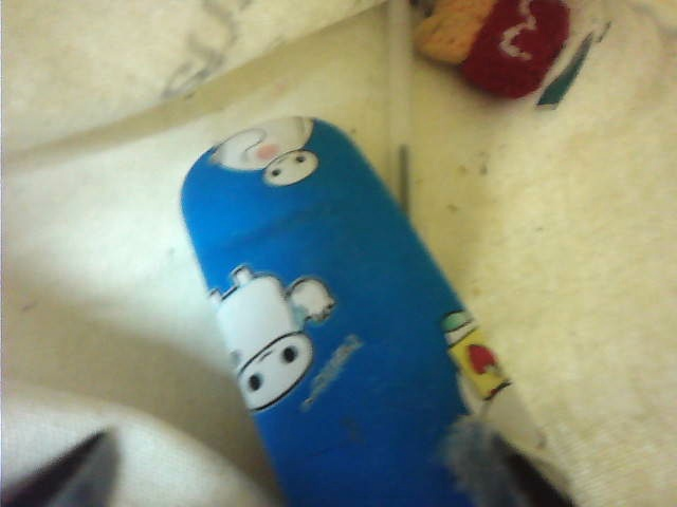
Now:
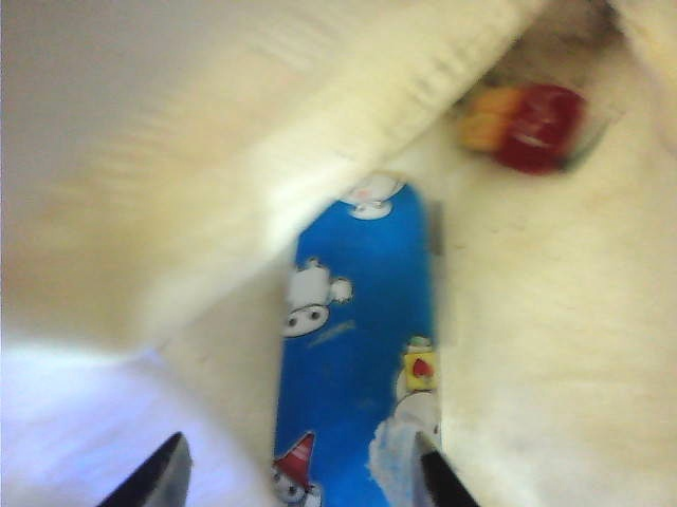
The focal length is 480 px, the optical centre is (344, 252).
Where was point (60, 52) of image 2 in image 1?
out of view
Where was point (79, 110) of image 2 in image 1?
out of view
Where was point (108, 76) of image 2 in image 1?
out of view
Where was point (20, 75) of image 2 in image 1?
out of view
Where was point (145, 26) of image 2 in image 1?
out of view
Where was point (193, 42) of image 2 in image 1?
out of view
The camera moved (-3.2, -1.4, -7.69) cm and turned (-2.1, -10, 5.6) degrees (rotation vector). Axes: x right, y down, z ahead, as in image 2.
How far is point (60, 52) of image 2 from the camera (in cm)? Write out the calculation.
In image 1: out of view, so can't triangulate
Estimated depth ≈ 30.8 cm
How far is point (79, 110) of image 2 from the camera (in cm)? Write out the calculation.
In image 1: out of view, so can't triangulate
Estimated depth ≈ 29.2 cm
